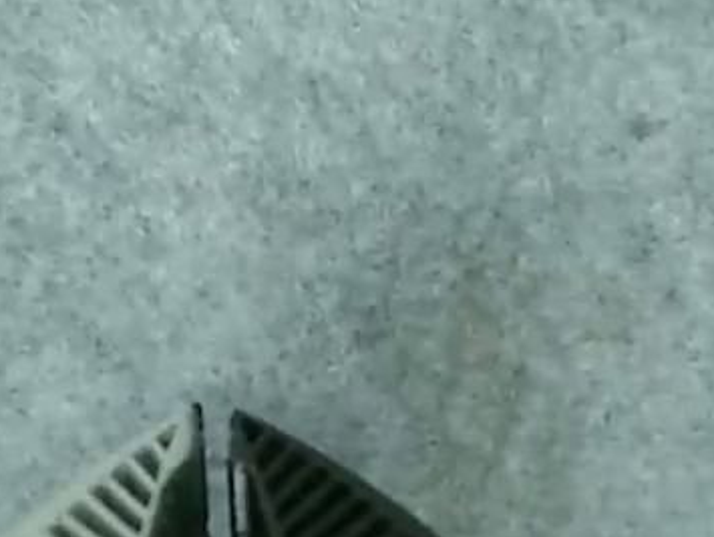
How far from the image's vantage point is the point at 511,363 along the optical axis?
15.6 centimetres

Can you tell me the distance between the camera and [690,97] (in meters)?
0.176

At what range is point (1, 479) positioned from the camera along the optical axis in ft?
0.401

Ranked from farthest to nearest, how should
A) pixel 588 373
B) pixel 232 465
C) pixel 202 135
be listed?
pixel 588 373 > pixel 202 135 > pixel 232 465

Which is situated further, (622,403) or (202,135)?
(622,403)

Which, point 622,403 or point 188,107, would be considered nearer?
point 188,107

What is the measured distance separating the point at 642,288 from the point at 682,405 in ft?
0.074

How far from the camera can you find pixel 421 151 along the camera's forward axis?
15.3 cm

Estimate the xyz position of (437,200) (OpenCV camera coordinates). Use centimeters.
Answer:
(1.3, -1.1, 15.4)

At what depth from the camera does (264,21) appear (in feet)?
0.476

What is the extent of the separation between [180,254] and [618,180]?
0.082 meters

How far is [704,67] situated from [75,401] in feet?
0.427

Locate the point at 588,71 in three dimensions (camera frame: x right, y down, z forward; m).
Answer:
(0.041, -0.035, 0.168)

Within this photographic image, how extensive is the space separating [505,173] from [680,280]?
0.133 ft

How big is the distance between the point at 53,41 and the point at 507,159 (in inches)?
3.01

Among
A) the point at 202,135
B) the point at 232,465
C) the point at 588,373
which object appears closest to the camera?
the point at 232,465

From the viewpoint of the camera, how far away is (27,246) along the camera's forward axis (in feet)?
0.418

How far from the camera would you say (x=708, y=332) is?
17.2 cm

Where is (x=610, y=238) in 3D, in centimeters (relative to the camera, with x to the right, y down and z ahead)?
(4.5, -0.5, 16.6)

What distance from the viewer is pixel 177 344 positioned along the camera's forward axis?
0.134m

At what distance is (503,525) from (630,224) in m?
0.059

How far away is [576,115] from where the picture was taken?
16.6cm
